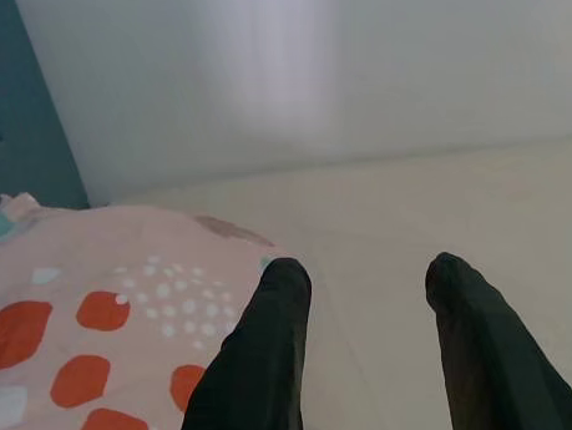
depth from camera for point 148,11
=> It's about 82.0 centimetres away.
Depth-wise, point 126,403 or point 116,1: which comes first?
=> Point 126,403, it seems.
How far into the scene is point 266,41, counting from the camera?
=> That's 86.4 centimetres.
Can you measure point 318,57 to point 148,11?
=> Straight line: 28.7 centimetres.
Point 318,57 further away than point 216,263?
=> yes
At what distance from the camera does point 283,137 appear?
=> Its depth is about 95.6 centimetres.
